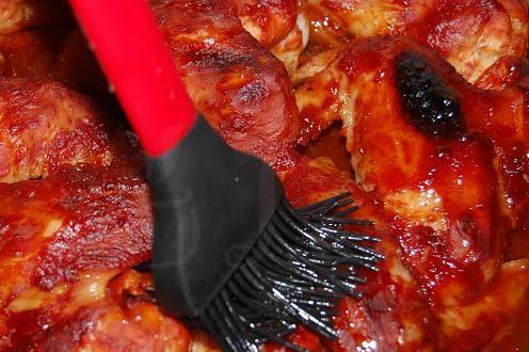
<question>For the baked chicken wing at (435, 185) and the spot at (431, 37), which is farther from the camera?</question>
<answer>spot at (431, 37)</answer>
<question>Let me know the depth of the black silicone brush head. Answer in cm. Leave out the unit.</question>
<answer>28.5</answer>
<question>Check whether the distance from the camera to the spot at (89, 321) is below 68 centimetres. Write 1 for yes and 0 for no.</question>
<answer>1</answer>
